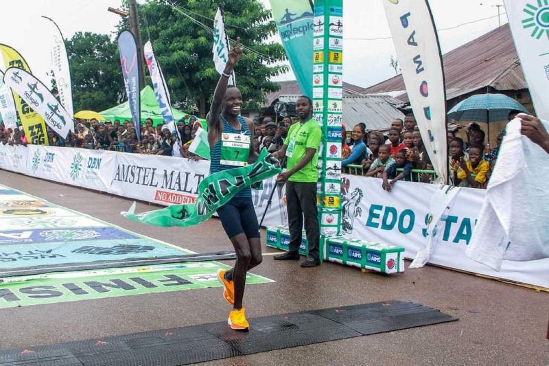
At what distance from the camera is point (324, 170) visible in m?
8.55

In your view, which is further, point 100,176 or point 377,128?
point 377,128

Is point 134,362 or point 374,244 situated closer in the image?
point 134,362

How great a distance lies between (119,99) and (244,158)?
5691cm

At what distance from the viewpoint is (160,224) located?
5.86 meters

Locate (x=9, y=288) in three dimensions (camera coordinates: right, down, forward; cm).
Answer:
(-281, 112, 664)

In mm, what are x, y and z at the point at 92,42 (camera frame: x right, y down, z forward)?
(-18576, -14273, 63750)

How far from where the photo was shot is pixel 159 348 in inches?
189

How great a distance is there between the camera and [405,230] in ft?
29.0

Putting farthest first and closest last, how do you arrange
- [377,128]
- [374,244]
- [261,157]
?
[377,128] > [374,244] > [261,157]

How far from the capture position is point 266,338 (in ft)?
17.0

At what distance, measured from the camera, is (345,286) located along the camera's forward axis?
23.7 feet

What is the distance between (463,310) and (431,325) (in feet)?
2.33

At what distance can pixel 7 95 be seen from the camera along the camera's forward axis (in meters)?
25.3

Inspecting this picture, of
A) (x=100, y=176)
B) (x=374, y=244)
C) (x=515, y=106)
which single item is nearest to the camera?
(x=374, y=244)

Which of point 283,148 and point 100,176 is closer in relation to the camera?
point 283,148

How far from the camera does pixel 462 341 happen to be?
5.25 meters

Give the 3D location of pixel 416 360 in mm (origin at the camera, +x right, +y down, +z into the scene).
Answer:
(1085, 1349, 4766)

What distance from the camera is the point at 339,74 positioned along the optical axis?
27.5 ft

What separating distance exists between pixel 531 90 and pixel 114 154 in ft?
40.8

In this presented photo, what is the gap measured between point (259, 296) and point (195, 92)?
28093 mm

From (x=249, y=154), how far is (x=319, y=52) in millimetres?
3061

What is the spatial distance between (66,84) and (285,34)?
1424 centimetres
